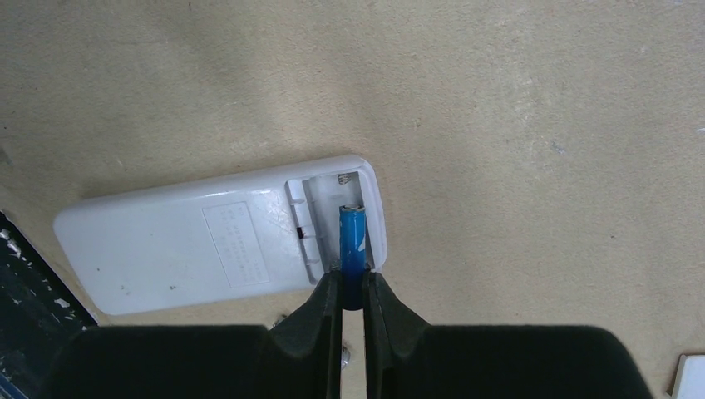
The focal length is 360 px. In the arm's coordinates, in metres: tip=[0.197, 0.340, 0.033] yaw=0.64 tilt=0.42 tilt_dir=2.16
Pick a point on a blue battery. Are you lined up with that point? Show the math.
Blue battery: at (353, 261)
Where the gripper would land: (353, 243)
Error right in the image ≈ 0.000 m
Error up in the image ≈ 0.006 m, ignoring height (the point only appears below the landing spot because of the viewpoint)
Image right, in the arm's axes = (cos(yaw), sin(yaw)) = (cos(0.64), sin(0.64)) = (0.802, 0.597)
Image up, in the arm's axes = (-sin(yaw), cos(yaw)) = (-0.597, 0.802)
Move = error right * image right + error up * image up = 0.000 * (0.802, 0.597) + 0.006 * (-0.597, 0.802) = (-0.004, 0.005) m
Target = tip + move = (0.197, 0.340) + (-0.004, 0.005) = (0.193, 0.345) m
Distance to move = sqrt((-0.004)^2 + 0.005^2) = 0.006 m
Lined up (within 0.02 m)? 0.006 < 0.02, so yes
